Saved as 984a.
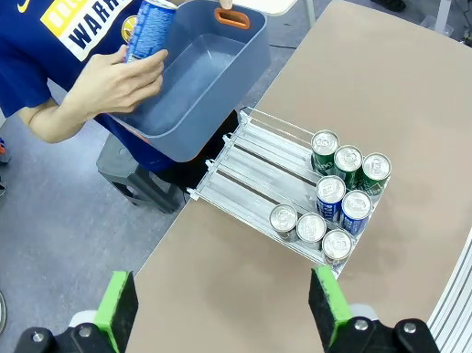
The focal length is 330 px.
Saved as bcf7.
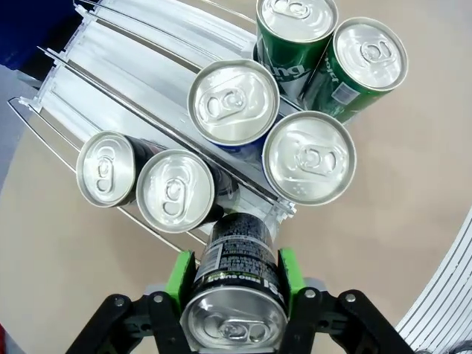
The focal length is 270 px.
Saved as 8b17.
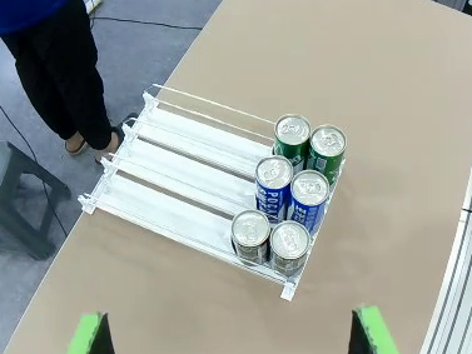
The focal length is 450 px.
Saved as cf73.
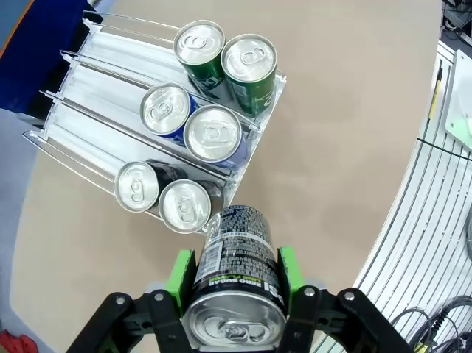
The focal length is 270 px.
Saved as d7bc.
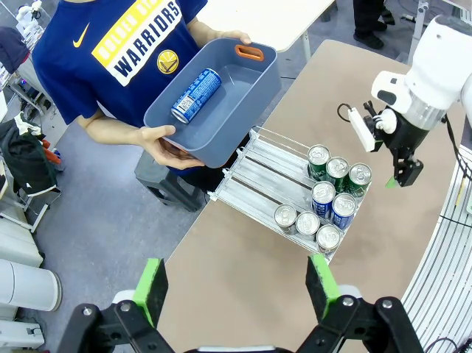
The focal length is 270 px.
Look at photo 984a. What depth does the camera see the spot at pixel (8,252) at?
approximately 77.7in

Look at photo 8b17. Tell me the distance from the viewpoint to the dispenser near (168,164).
approximately 30.3in

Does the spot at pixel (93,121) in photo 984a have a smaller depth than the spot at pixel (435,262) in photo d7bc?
nope

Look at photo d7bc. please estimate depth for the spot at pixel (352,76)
approximately 31.4in

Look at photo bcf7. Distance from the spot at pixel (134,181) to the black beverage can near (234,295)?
approximately 4.2in

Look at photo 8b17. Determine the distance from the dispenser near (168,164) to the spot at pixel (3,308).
approximately 48.7in

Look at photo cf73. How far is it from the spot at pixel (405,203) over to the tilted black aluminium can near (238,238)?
approximately 18.9in

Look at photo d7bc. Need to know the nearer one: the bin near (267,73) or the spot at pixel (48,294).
the bin near (267,73)

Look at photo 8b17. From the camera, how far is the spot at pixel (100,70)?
approximately 82.2in

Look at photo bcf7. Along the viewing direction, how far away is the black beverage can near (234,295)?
approximately 3.9in

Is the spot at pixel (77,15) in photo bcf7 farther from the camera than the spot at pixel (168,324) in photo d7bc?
nope

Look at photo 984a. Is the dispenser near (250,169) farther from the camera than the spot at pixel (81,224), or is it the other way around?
the spot at pixel (81,224)

